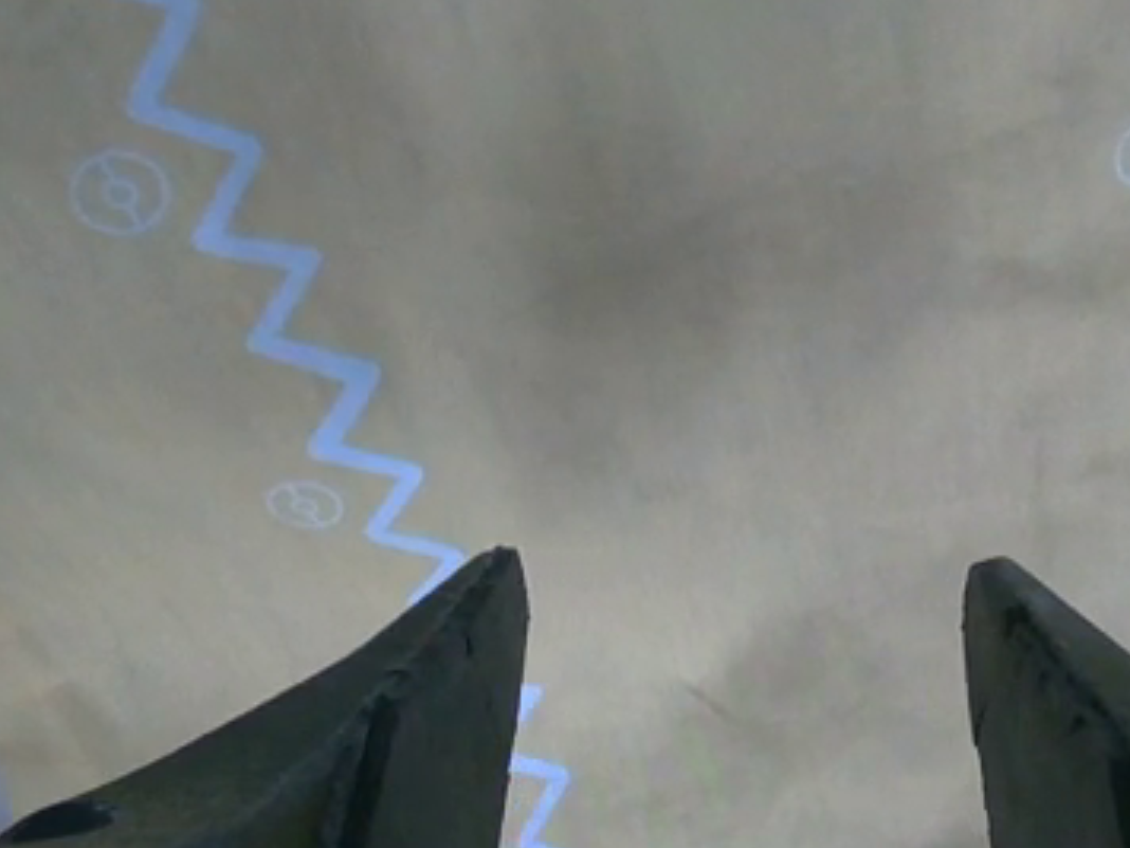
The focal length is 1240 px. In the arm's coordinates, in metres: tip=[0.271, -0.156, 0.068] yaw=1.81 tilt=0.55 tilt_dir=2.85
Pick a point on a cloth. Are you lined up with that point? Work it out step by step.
Cloth: pixel (763, 144)
Going straight down, the gripper lands at: (666, 451)
Error right in the picture ≈ 0.014 m
Error up in the picture ≈ 0.046 m
Picture right, in the arm's axes = (cos(yaw), sin(yaw)) = (cos(1.81), sin(1.81)) = (-0.237, 0.972)
Picture up, in the arm's axes = (-sin(yaw), cos(yaw)) = (-0.972, -0.237)
Move = error right × picture right + error up × picture up = 0.014 × (-0.237, 0.972) + 0.046 × (-0.972, -0.237) = (-0.048, 0.003) m
New position = tip + move = (0.271, -0.156) + (-0.048, 0.003) = (0.223, -0.153) m
Length of the move = √((-0.048)² + 0.003²) = 0.048 m
Lined up (within 0.02 m)? 0.048 ≥ 0.02, so no
